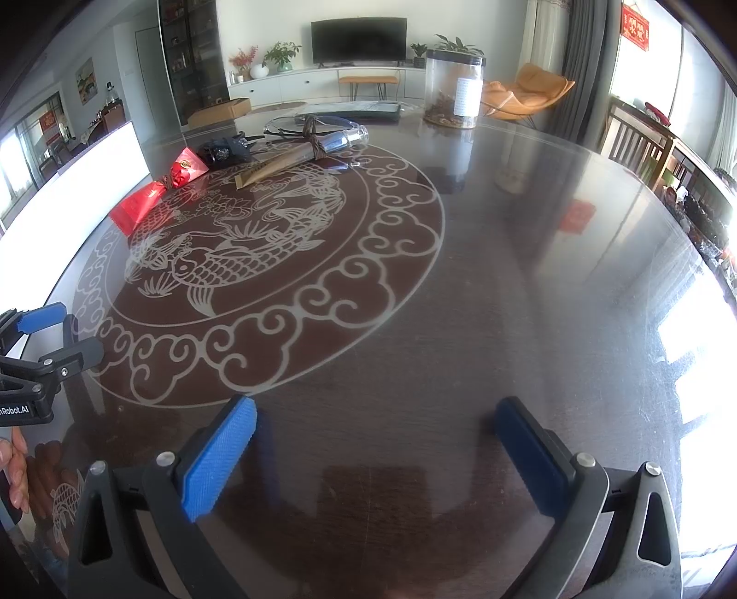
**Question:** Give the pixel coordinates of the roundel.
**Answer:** [253, 265]

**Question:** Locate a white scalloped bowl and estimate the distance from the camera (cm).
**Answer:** I can't tell, because I don't see any white scalloped bowl.

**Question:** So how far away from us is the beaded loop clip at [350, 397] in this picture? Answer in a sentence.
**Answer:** The camera can't see the beaded loop clip from here.

